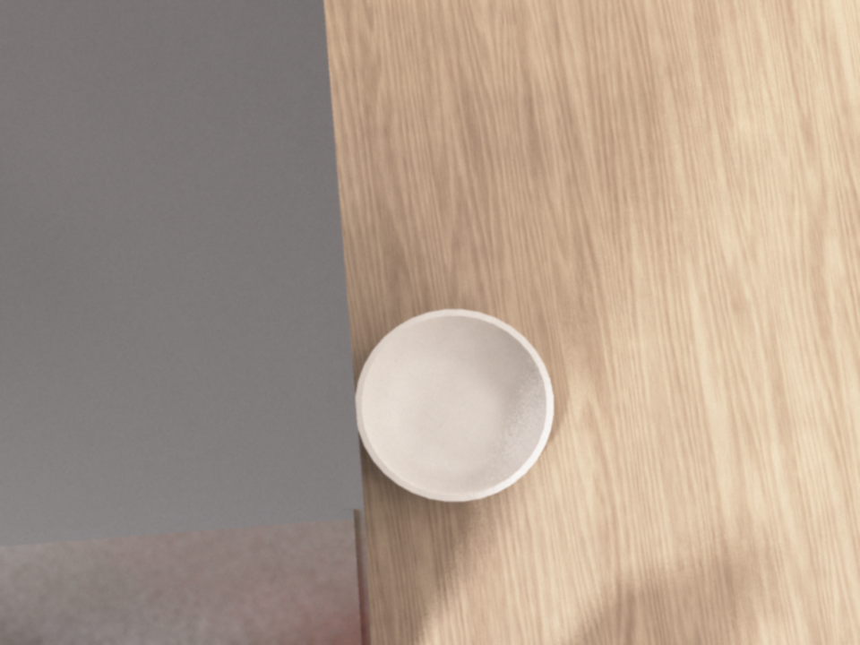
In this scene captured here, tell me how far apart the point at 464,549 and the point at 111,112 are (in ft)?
1.60

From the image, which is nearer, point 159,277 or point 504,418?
point 159,277

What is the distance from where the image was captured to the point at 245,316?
137.8 cm

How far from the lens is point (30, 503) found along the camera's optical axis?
4.459ft

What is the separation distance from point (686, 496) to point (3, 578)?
514 millimetres

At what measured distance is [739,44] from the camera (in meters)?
1.90

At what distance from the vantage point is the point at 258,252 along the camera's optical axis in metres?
1.38

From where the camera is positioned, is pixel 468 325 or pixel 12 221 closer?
pixel 12 221

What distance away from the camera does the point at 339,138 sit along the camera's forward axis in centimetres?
188.5

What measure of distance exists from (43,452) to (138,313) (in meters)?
0.06

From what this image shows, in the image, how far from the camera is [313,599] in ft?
4.89

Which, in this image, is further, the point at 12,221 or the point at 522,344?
the point at 522,344

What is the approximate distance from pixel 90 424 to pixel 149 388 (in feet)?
0.08

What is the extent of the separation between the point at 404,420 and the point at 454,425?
0.02 m

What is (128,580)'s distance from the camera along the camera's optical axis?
142.9 centimetres

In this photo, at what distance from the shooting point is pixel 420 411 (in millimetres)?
1845

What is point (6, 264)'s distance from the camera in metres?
1.38

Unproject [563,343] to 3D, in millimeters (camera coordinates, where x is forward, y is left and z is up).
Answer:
(1859, -64, -10)

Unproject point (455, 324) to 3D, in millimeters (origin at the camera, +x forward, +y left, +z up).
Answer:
(1840, -12, -1)

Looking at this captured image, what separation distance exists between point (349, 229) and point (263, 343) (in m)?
0.50

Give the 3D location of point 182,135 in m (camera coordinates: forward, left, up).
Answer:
(1.395, 0.089, 0.067)
